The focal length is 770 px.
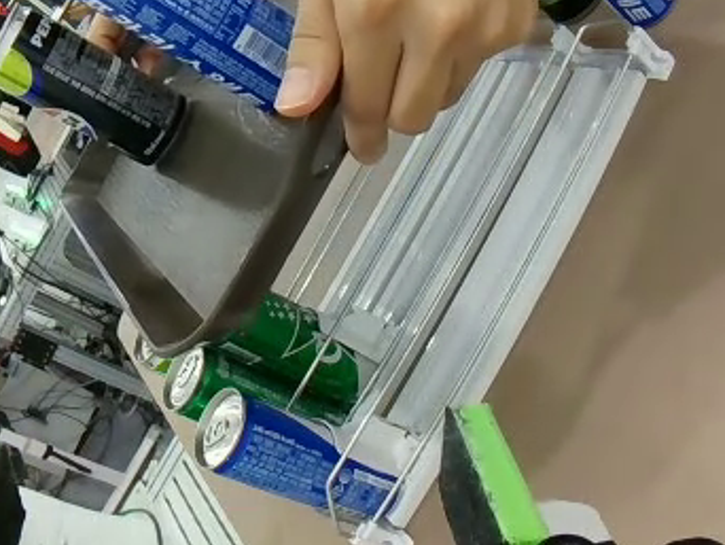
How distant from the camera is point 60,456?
2.81 metres

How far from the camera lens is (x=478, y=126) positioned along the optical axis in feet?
2.01

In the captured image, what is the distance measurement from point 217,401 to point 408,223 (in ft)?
0.80

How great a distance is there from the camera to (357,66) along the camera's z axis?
0.31 metres

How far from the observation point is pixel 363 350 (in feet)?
1.85

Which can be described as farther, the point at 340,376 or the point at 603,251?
the point at 340,376

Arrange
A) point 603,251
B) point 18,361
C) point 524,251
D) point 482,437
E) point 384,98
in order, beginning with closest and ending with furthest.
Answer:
point 482,437
point 384,98
point 603,251
point 524,251
point 18,361

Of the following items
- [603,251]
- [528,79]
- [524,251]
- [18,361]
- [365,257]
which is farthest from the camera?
[18,361]

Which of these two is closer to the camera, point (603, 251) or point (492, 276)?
point (603, 251)

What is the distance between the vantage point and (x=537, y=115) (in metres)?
0.56

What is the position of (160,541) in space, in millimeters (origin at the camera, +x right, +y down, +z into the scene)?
(-267, 370, 985)

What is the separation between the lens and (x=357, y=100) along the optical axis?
32.1 centimetres

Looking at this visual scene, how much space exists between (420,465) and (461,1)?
31.1 cm

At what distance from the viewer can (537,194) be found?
52.8cm

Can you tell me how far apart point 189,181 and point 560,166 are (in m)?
0.25

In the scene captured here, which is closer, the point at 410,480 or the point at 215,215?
the point at 215,215

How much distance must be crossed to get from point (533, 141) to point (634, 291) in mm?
163

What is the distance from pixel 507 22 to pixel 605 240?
20.6 cm

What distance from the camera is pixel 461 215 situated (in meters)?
0.58

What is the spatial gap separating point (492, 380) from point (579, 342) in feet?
0.22

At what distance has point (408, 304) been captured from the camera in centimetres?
58.8

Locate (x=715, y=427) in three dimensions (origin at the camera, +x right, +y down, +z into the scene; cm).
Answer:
(18.1, 7.9, 36.2)

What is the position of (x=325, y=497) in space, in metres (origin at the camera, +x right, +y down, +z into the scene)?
(-0.021, 0.138, 0.462)
